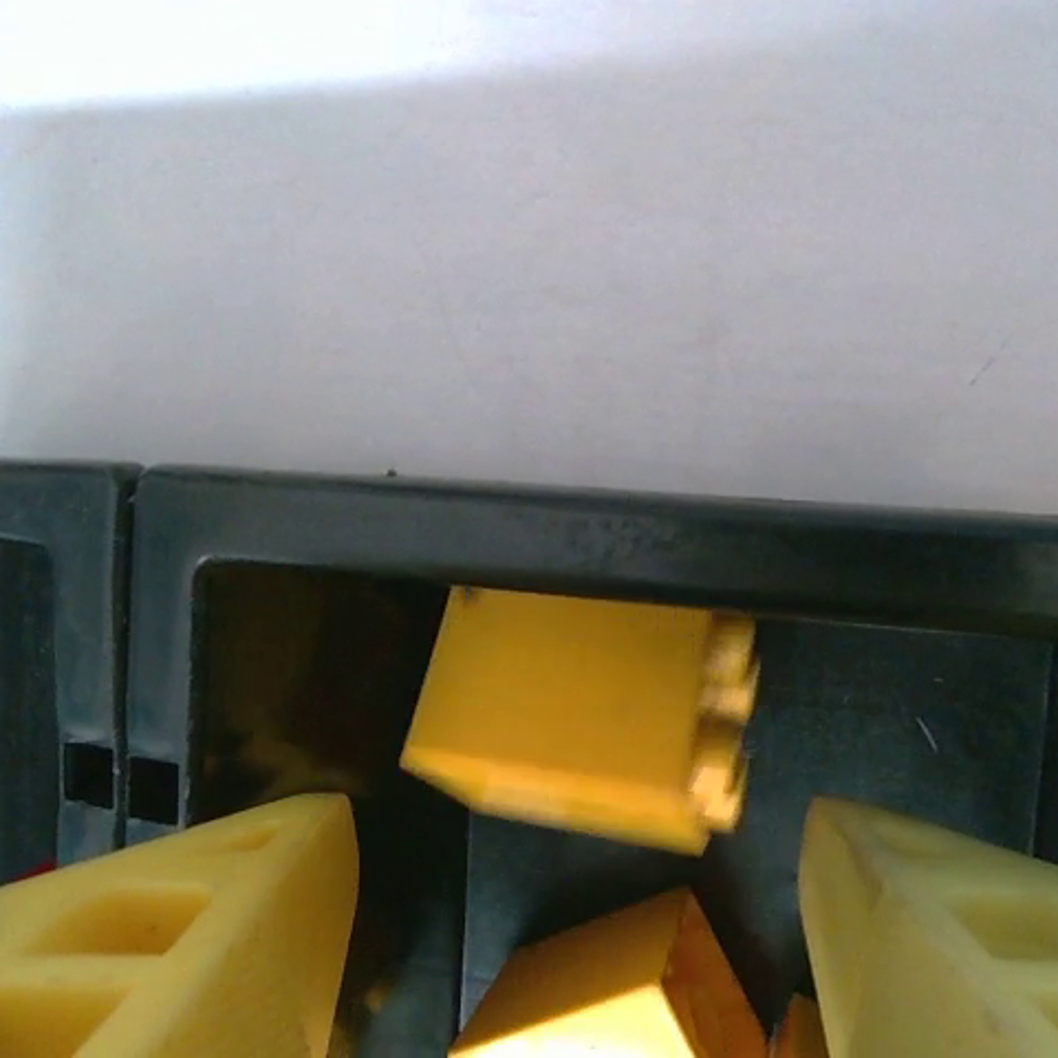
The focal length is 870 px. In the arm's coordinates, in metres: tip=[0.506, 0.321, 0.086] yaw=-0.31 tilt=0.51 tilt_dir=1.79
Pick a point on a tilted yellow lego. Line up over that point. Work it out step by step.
Tilted yellow lego: at (583, 715)
Where the gripper would land: (603, 804)
Gap right in the image ≈ -0.003 m
Gap up in the image ≈ 0.010 m
Image right, in the arm's axes = (cos(yaw), sin(yaw)) = (cos(-0.31), sin(-0.31)) = (0.952, -0.305)
Image up, in the arm's axes = (-sin(yaw), cos(yaw)) = (0.305, 0.952)
Move = gap right × image right + gap up × image up = -0.003 × (0.952, -0.305) + 0.010 × (0.305, 0.952) = (0.000, 0.010) m
Goal = tip + move = (0.506, 0.321) + (0.000, 0.010) = (0.506, 0.331) m
Length of the move = √(0.000² + 0.010²) = 0.010 m
Lined up to begin with (within 0.02 m)? 0.010 < 0.02, so yes
